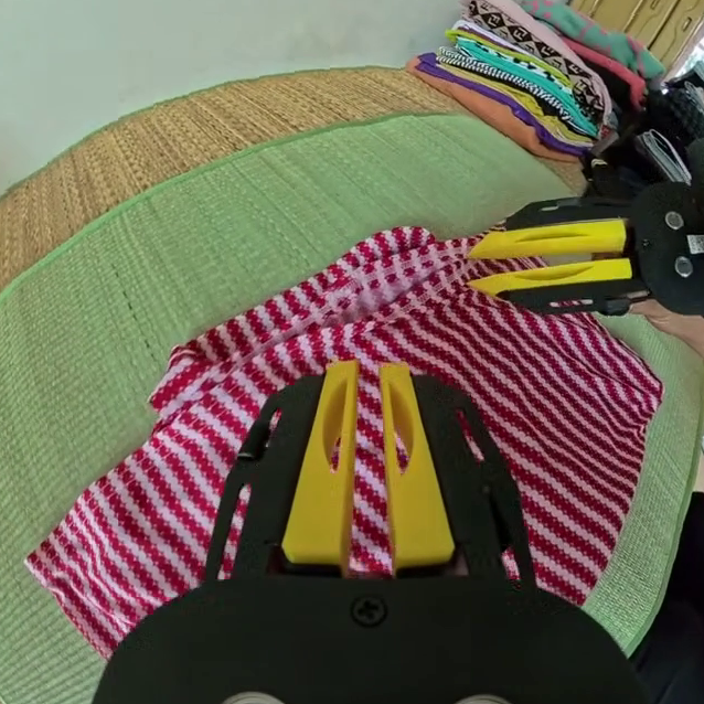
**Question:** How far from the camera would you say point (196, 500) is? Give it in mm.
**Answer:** 195 mm or so.

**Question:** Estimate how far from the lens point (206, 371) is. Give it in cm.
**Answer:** It's 21.7 cm away.

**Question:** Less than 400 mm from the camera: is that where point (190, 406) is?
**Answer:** Yes.

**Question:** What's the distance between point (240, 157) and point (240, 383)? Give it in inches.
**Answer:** Close to 14.0 in.

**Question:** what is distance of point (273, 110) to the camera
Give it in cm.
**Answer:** It's 46.6 cm away.

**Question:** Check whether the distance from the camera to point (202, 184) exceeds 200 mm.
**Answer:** Yes.

